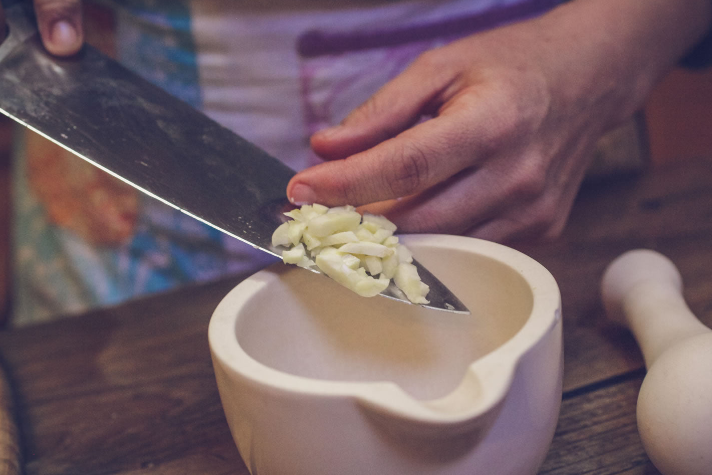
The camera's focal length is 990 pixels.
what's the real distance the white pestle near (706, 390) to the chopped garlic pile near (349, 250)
I'd say 13.5 cm.
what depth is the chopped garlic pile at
That's 36.8 cm.
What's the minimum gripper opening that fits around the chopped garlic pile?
The chopped garlic pile: about 2.7 cm.
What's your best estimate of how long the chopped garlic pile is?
Roughly 6.0 cm at its longest.
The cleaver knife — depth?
Roughly 39.1 cm.
